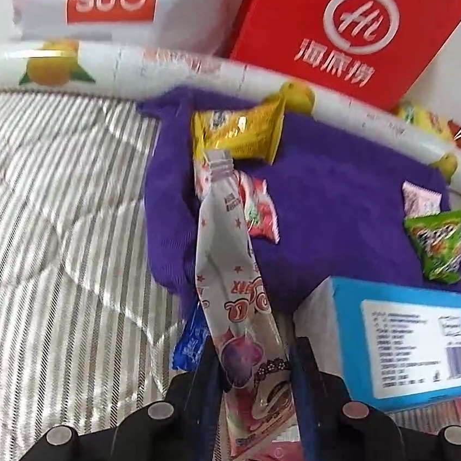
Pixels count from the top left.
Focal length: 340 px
Q1. Suppose the robot is aiming for the green snack packet at x=436, y=237 but is positioned above the yellow packet at x=251, y=133 by mistake. To fix this, should it move left or right?
A1. Right

Q2. Reading this image like a line of Arabic text, which would you reach first, the yellow packet at x=251, y=133 or the green snack packet at x=436, y=237?
A2. The green snack packet

Q3. Someone directly behind the camera, looking where it looks, wants to face the purple towel at x=333, y=183. Should they turn right or left?
A3. Right

Q4. Suppose scene points in front of the lens get negative z values. Which object's z is the maximum of the two, the green snack packet at x=436, y=237 or the pink-white packet at x=232, y=297?
A4. The pink-white packet

